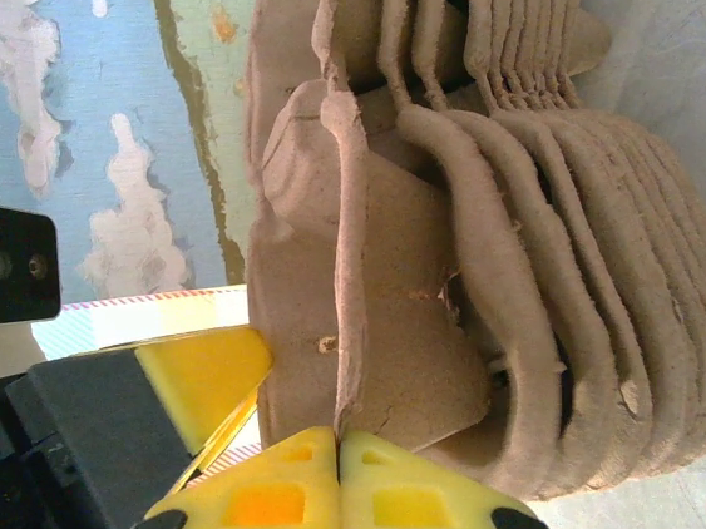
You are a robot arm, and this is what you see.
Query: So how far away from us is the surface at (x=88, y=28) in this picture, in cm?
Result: 27
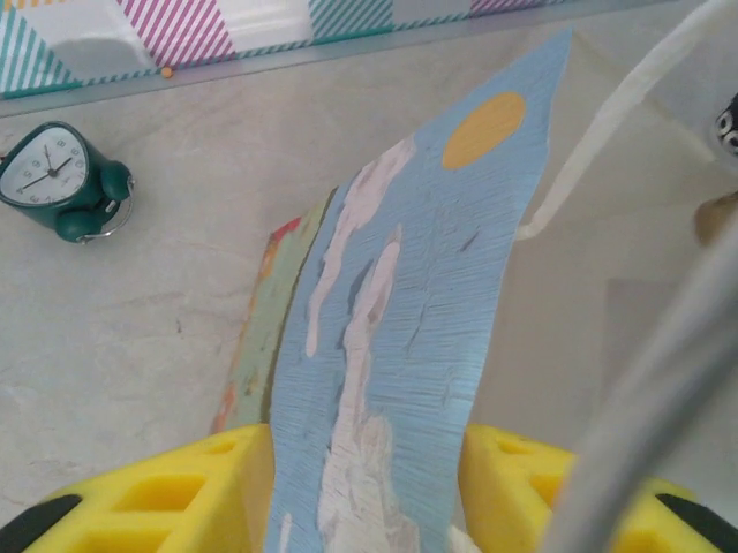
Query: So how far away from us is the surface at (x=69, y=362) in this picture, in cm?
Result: 39
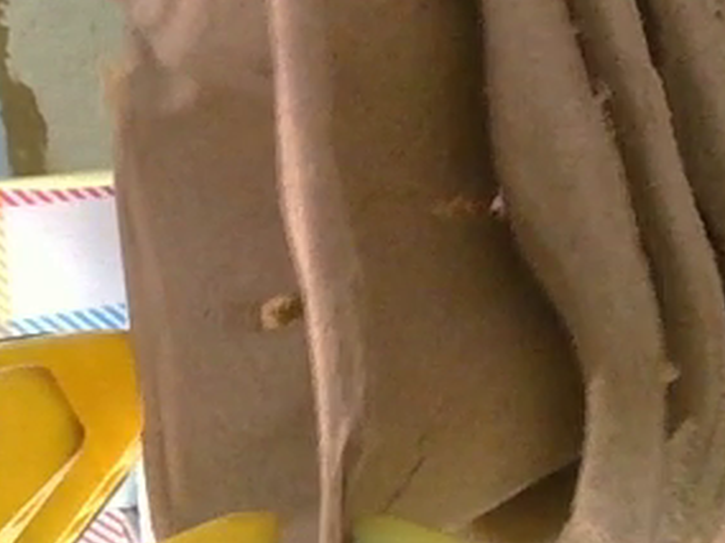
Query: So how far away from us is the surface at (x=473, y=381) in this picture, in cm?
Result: 11
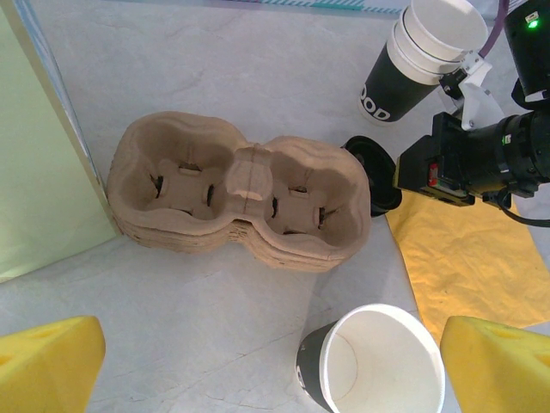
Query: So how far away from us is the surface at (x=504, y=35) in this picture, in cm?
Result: 62
